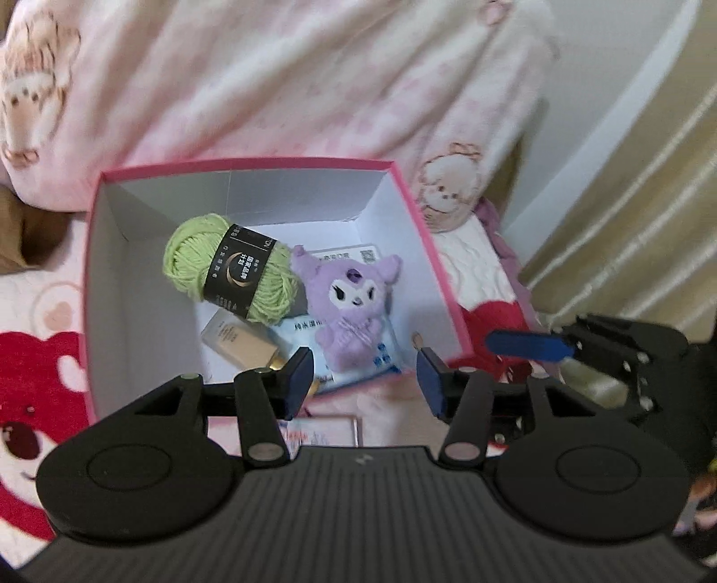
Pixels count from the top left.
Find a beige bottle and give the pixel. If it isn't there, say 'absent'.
237,345
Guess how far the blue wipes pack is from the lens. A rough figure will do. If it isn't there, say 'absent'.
The blue wipes pack lies at roughly 31 cm from the camera.
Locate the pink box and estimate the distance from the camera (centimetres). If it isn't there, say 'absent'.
429,250, 30 cm
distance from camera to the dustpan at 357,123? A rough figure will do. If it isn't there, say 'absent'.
absent
